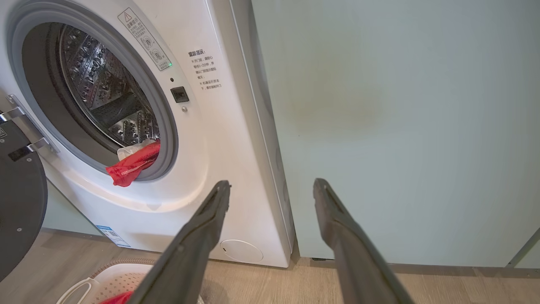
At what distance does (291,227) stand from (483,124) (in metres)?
0.359

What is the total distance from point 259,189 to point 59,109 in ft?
1.541

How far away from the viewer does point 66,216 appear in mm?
625

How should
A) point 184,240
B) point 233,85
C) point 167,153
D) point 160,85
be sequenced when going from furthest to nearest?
point 167,153 > point 160,85 > point 233,85 > point 184,240

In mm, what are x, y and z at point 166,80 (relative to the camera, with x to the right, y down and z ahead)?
(-151, -106, 293)

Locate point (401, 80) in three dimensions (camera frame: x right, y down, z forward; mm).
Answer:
(144, -81, 224)

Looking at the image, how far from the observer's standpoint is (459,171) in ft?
0.904

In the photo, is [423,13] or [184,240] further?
[423,13]

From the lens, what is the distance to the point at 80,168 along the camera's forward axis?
471 mm

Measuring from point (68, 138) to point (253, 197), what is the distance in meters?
0.429

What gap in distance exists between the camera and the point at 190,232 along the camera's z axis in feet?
0.232

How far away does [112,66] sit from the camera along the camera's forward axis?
0.608m

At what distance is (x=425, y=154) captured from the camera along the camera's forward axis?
0.886 feet

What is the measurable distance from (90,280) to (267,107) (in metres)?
0.585

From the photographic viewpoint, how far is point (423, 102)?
9.18 inches

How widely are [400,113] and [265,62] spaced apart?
17.2cm

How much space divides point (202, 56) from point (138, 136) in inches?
19.49

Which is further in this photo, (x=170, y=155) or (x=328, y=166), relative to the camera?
(x=170, y=155)

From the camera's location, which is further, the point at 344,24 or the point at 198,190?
the point at 198,190

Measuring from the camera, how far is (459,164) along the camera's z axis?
0.270m

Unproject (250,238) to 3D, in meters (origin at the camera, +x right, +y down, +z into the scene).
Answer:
(-0.046, 0.191, 0.464)

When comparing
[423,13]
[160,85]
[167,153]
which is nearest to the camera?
[423,13]

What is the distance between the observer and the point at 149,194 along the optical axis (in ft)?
1.563
